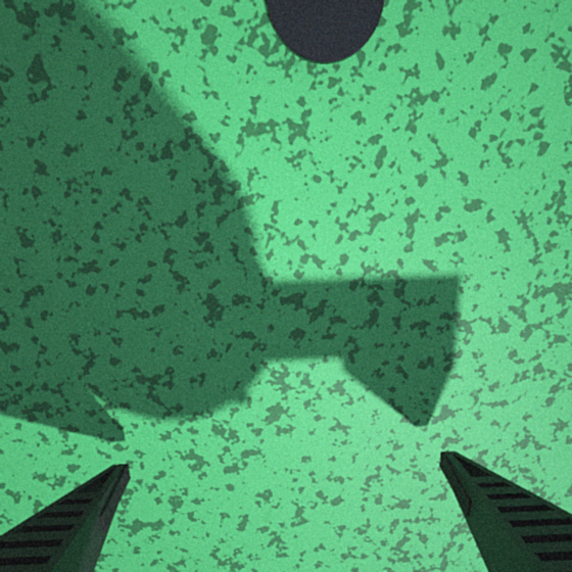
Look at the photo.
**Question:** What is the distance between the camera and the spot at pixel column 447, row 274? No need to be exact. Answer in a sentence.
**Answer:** Along the camera's viewing axis, the spot at pixel column 447, row 274 is 102 millimeters out.

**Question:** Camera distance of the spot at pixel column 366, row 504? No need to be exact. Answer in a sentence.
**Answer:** Judging by eye, the spot at pixel column 366, row 504 is 120 millimeters from the camera.

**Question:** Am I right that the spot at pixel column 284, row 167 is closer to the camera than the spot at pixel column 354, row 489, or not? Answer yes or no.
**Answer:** yes

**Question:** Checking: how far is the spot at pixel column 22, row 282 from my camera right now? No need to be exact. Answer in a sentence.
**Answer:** The spot at pixel column 22, row 282 is at a depth of 99 millimeters.

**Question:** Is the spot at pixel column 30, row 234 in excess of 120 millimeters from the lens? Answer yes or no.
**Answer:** no

